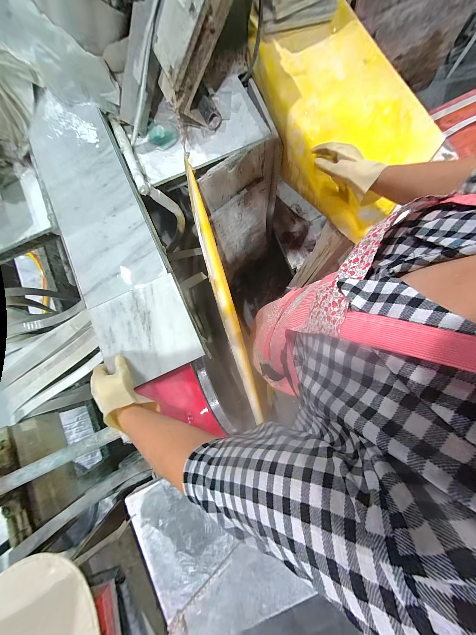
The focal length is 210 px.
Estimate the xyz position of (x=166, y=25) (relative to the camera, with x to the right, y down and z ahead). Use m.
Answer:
(-0.151, -0.614, 0.446)

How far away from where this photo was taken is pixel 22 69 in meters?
0.562

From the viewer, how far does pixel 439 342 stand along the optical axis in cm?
11.9

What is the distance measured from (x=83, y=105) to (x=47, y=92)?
11.7 centimetres

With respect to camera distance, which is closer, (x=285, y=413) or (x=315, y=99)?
(x=315, y=99)

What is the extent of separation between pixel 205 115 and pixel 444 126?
1.547 m

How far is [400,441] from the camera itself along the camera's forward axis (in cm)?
11.3

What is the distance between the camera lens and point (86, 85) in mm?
546

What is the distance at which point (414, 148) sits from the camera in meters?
0.532

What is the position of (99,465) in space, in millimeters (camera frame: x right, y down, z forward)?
(-603, 644, 919)

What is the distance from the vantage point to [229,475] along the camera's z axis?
0.633 ft

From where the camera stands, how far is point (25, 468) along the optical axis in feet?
1.884

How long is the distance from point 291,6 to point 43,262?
1.476m

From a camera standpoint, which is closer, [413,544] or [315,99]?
[413,544]

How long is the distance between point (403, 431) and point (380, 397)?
24mm

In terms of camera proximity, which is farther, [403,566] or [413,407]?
[413,407]

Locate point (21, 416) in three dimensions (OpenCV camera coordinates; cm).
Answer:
(-75.6, 34.4, 73.9)

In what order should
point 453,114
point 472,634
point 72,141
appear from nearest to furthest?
point 472,634 < point 72,141 < point 453,114

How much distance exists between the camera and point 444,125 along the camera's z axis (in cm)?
123.2

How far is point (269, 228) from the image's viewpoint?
1.053 m

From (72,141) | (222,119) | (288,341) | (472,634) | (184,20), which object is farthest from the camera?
(222,119)

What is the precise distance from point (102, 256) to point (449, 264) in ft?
1.992

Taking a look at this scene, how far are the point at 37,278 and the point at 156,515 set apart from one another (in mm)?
1677
